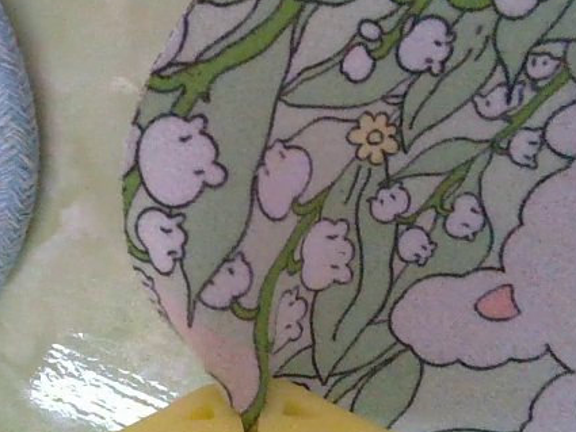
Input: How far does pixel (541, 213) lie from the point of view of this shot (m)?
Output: Depth: 0.084 m.
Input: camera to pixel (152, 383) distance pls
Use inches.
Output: Close to 4.3 in.
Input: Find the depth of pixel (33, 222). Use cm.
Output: It's 10.4 cm away.
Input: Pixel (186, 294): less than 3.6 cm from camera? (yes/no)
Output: No
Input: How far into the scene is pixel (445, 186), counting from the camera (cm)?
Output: Around 8.3 cm.
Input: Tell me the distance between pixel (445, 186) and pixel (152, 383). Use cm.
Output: I'd say 7.1 cm.
